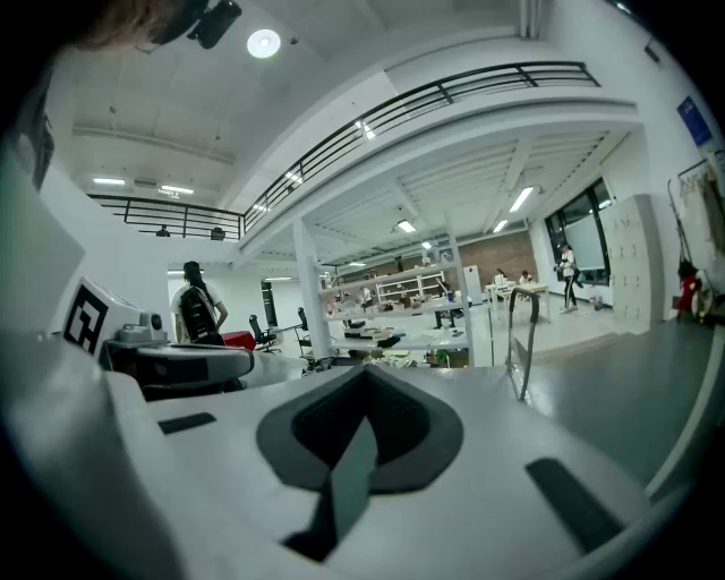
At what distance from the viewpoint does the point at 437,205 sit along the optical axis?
338.4cm

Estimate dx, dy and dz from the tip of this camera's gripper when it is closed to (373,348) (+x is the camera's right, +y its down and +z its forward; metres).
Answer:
(0.116, 0.781, 1.993)

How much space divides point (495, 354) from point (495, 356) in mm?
92

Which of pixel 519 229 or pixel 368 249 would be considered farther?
pixel 519 229

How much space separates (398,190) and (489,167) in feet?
5.31

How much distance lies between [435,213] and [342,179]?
2.66 meters

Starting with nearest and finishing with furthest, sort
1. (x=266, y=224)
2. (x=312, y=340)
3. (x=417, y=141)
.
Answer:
1. (x=417, y=141)
2. (x=312, y=340)
3. (x=266, y=224)

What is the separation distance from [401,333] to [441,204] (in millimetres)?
2879

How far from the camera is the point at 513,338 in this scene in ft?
3.05

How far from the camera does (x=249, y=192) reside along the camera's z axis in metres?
3.69

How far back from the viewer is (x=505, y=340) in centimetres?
248.8

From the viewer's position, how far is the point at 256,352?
3.73m

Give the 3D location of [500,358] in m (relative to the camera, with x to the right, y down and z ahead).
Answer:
(2.003, 1.116, 2.015)

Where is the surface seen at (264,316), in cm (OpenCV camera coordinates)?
(-343.0, 114.4, 529.8)

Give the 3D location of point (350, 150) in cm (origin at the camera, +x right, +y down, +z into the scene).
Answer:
(-22.1, -208.3, 226.7)

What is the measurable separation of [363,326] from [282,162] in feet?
12.30

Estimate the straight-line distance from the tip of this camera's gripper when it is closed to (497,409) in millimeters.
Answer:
1226

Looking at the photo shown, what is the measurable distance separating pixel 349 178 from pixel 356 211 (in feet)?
4.07

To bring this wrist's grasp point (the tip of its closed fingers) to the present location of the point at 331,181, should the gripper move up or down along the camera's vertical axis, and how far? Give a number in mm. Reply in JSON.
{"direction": "up", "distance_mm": 1481}

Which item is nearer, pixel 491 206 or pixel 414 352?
pixel 414 352

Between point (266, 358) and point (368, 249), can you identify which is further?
point (266, 358)

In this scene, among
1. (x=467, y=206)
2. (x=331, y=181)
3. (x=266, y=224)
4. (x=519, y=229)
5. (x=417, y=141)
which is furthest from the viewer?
(x=519, y=229)

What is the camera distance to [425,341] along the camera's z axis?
6.262ft

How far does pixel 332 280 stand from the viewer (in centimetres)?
263.6

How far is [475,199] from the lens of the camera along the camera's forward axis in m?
3.21

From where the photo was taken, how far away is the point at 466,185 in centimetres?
262.4

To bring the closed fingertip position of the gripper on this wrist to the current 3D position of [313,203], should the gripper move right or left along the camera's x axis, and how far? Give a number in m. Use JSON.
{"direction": "left", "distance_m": 0.767}
